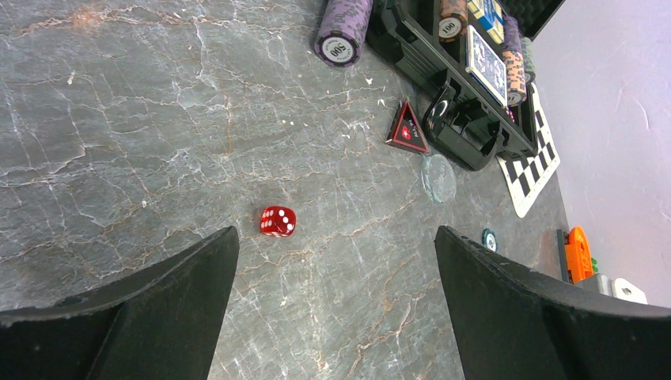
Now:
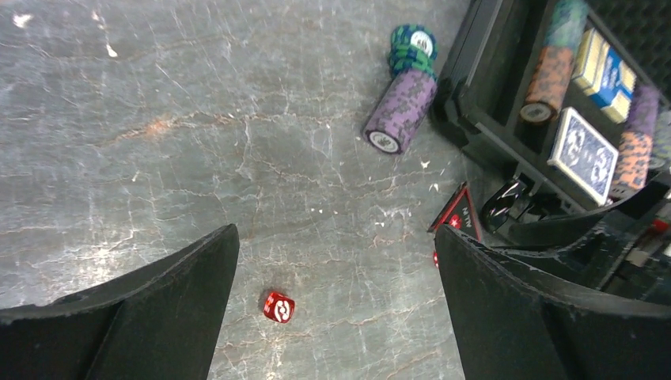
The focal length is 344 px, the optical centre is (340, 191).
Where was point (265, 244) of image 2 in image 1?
[245, 158]
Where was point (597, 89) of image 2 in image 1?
[482, 13]
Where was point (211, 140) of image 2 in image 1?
[160, 41]
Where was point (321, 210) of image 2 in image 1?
[292, 123]
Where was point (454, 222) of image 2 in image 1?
[405, 133]
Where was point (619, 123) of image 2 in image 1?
[499, 43]
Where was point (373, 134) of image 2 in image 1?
[326, 42]
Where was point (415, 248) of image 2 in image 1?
[379, 158]
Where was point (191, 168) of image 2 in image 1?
[144, 72]
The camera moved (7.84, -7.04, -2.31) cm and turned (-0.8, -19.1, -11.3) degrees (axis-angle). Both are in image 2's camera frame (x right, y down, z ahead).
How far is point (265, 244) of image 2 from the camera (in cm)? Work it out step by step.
Same point in image 1: (245, 158)
Lens distortion: small
Corrected for the turn = (245, 158) rotated by (0.8, 19.1, 11.3) degrees = (370, 148)
Disparity in x = 370 - 265 = 105 px
Pixels from centre = 370 - 340 = 30 px
Depth = (focal length * move right - pixels from centre * move ahead) / disparity = (344 * 7.84 - 30 * (-2.31)) / 105 = (2696.96 - (-69.3)) / 105 = 2766.26 / 105 = 26.3 cm
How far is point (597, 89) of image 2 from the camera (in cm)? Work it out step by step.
Same point in image 1: (482, 13)
Lens distortion: small
Corrected for the turn = (482, 13) rotated by (0.8, 19.1, 11.3) degrees = (692, 13)
Disparity in x = 692 - 597 = 95 px
Pixels from centre = 692 - 340 = 352 px
Depth = (focal length * move right - pixels from centre * move ahead) / disparity = (344 * 7.84 - 352 * (-2.31)) / 95 = (2696.96 - (-813.12)) / 95 = 3510.08 / 95 = 36.9 cm
